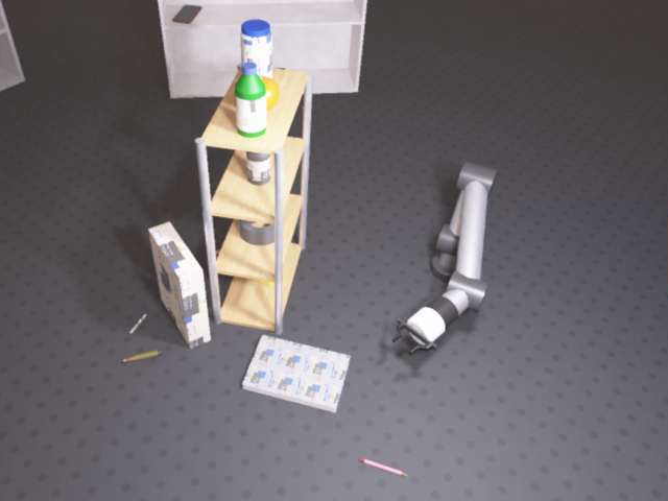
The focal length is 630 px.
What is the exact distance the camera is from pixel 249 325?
5.554ft

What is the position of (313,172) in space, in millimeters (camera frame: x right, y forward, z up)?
(-72, 2215, 273)

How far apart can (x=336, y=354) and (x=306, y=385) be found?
0.410 feet

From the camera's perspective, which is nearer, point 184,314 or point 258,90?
point 258,90

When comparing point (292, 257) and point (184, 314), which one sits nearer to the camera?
point (184, 314)

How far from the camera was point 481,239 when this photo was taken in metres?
1.67

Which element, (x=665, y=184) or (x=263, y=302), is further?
(x=665, y=184)

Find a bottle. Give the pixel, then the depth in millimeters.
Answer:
[251,102], 1256 millimeters

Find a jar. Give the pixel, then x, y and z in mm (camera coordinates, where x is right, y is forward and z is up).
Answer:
(257, 45), at (-171, 1397, 458)

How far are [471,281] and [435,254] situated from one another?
32.1 cm

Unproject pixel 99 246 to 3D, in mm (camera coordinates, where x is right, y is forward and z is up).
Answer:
(-716, 1881, 11)

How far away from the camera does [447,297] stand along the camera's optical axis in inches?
61.70

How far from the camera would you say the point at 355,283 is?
1.84 meters

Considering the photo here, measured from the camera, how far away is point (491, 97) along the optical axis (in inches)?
104.59

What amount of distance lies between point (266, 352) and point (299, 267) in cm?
33.8

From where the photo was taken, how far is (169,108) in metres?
2.47

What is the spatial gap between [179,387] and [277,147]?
66.4 centimetres

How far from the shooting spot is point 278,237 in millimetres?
1440

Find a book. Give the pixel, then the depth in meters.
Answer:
[296,373], 1.578 meters

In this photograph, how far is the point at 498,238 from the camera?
2023 mm
